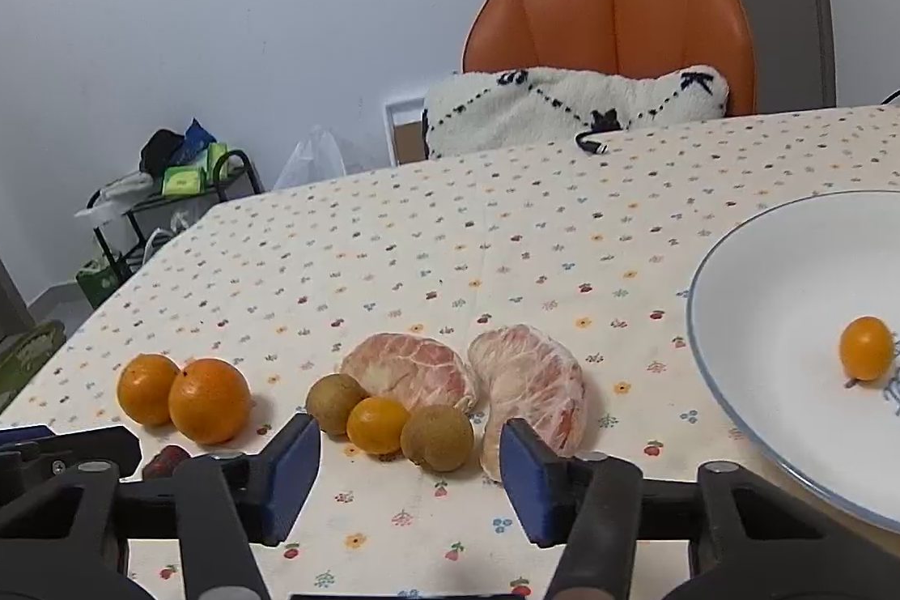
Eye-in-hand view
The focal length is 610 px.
Nudging the small orange fruit located at column 209, row 401 so it sits further from the image's vertical centre line means moving it which way, right or left?
left
After mirroring the image left-to-right, would the small orange fruit located at column 209, row 401 sit to the left or right of the yellow-brown round fruit located at column 438, row 437?
right
